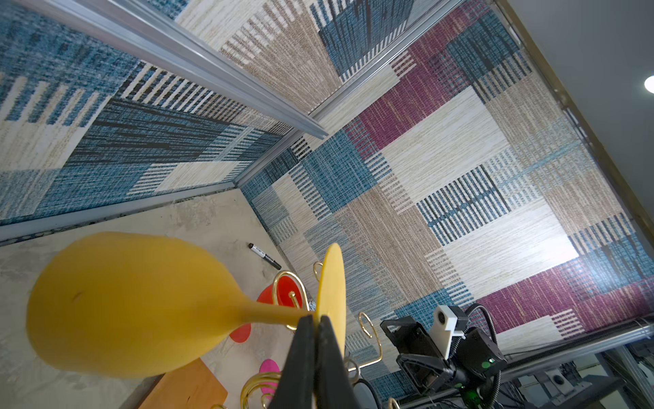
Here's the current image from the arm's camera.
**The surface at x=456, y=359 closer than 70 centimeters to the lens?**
yes

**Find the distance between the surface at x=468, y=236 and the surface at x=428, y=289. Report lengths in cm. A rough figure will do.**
That's roughly 21 centimeters.

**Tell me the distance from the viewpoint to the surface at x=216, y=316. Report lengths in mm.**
126 millimeters from the camera.

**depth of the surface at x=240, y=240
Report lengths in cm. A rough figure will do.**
Somewhere near 72 centimeters.

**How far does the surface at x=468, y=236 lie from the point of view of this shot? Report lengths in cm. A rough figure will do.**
About 73 centimeters from the camera.

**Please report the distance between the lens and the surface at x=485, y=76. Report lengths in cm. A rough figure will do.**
Estimated at 65 centimeters.

